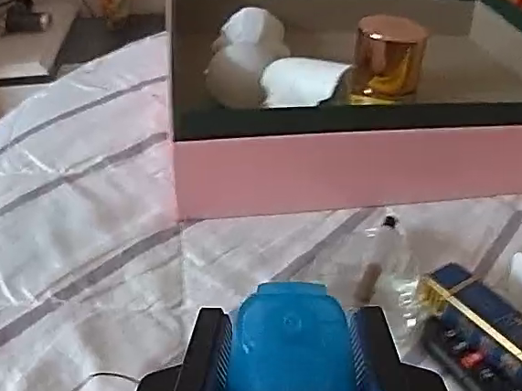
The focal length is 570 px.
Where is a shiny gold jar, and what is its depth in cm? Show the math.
Location: (390, 59)
Endpoints: (355, 55), (421, 63)
Apparent size = sqrt((421 - 355)^2 + (63 - 55)^2) = 66 px
Real size ≈ 4.4 cm
Depth = focal length * real size / apparent size = 570 * 4.4 / 66 = 38.0 cm
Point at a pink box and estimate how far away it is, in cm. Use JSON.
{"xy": [404, 164], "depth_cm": 28.0}
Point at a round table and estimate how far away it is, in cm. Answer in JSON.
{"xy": [43, 256], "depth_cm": 24.1}
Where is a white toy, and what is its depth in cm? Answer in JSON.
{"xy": [244, 55], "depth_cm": 33.2}
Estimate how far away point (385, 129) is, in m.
0.266
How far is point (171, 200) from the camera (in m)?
0.285
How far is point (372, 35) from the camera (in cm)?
34.6
